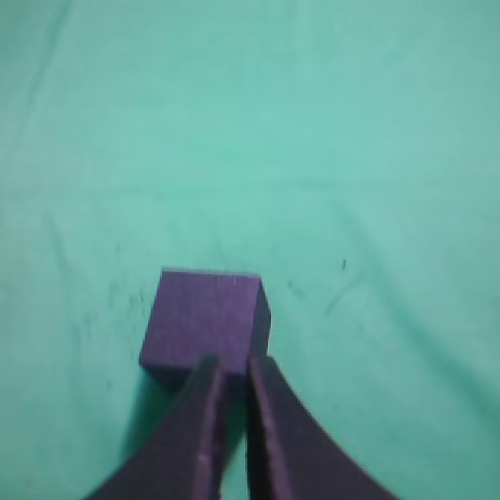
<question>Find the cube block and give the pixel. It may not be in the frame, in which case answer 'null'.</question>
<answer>206,314</answer>
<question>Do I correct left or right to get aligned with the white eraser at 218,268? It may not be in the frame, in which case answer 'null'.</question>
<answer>null</answer>
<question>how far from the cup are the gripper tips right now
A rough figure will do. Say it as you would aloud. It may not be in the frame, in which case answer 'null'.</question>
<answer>null</answer>
